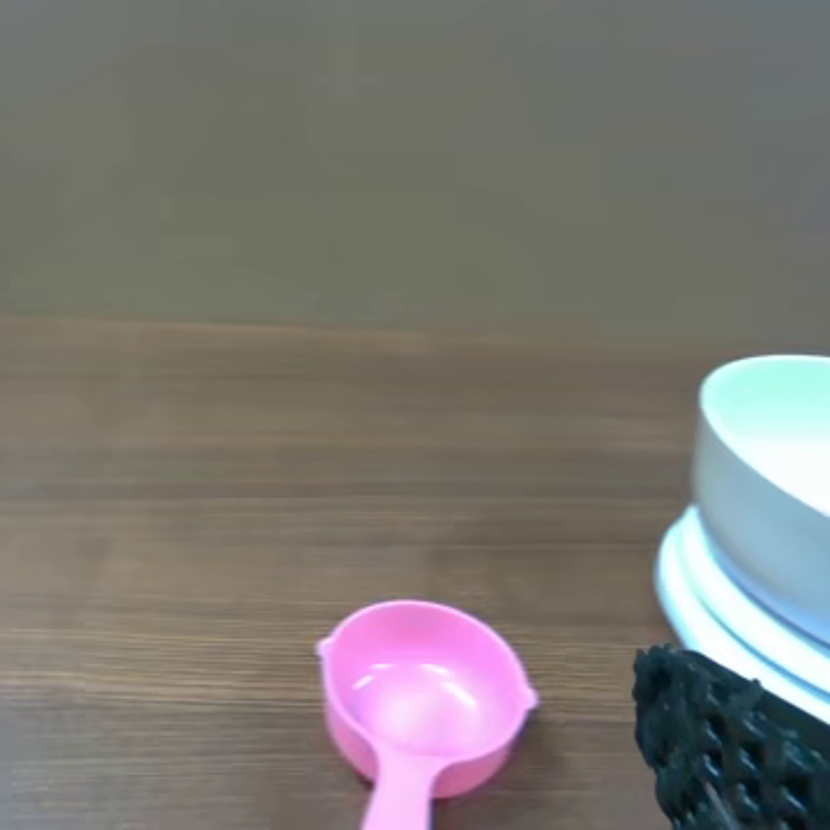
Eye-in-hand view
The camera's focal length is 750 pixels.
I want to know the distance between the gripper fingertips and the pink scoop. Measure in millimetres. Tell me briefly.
217 mm, roughly.

